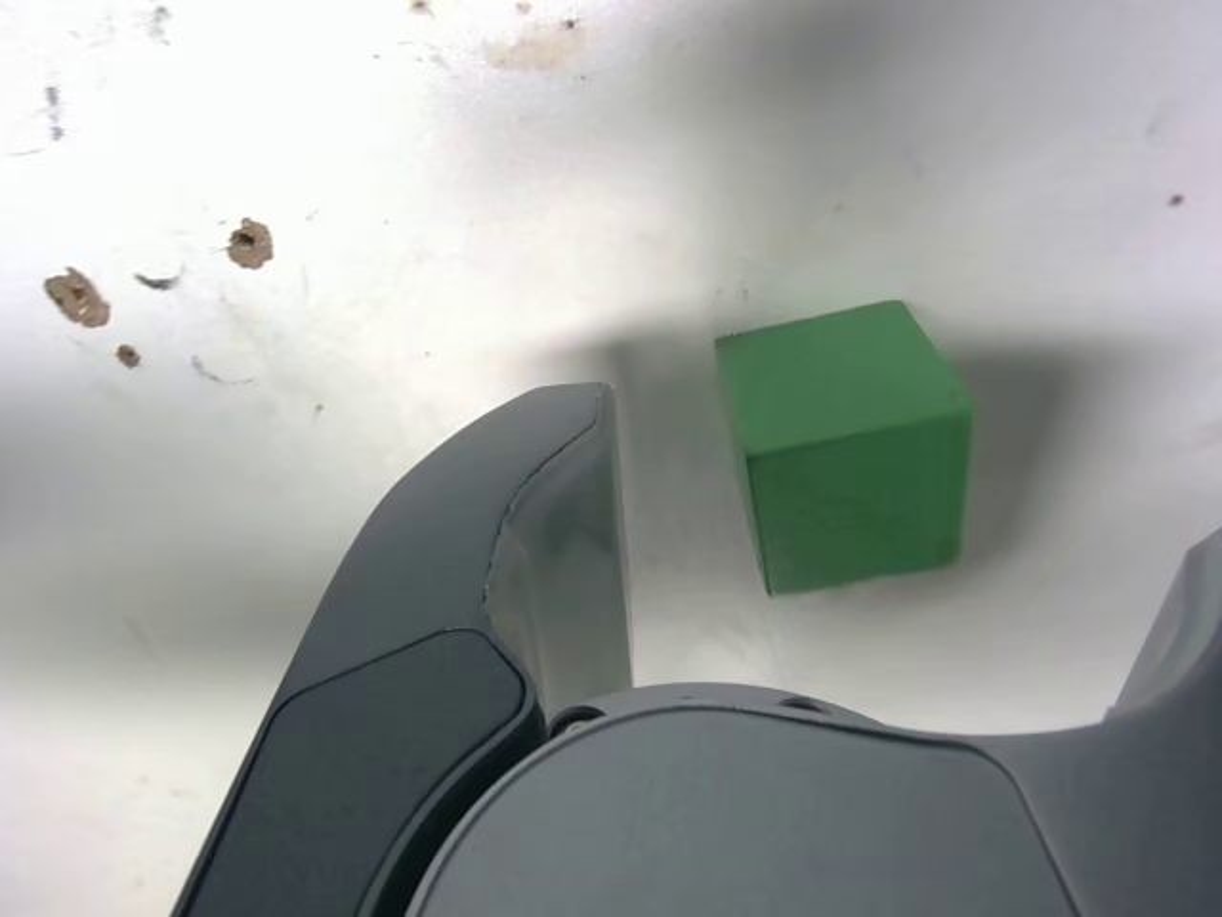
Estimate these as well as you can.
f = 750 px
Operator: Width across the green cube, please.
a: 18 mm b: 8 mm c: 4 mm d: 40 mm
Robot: d
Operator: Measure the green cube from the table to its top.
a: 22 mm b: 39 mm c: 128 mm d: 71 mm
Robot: b
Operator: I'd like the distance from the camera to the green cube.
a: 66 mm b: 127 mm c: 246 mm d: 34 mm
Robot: b
